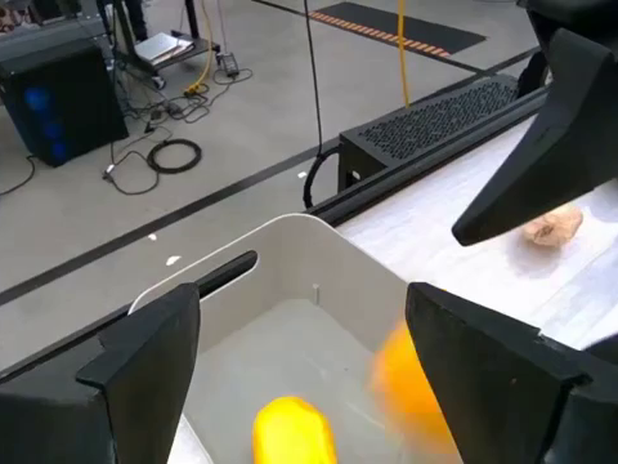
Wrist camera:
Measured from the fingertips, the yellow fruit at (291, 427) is 0.142 meters away.
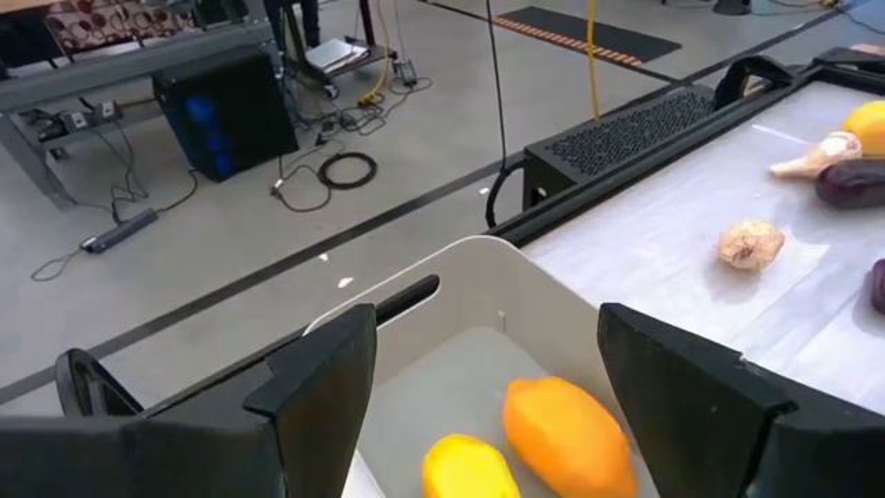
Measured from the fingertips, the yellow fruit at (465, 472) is 0.142 meters away.
